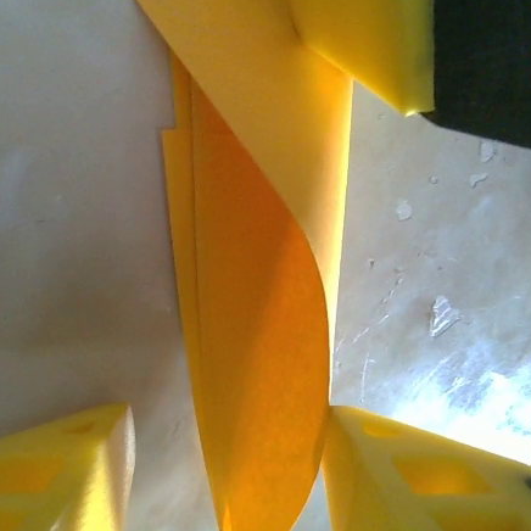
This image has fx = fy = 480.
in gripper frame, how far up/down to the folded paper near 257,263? up 3 centimetres
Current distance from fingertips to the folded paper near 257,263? 3 centimetres
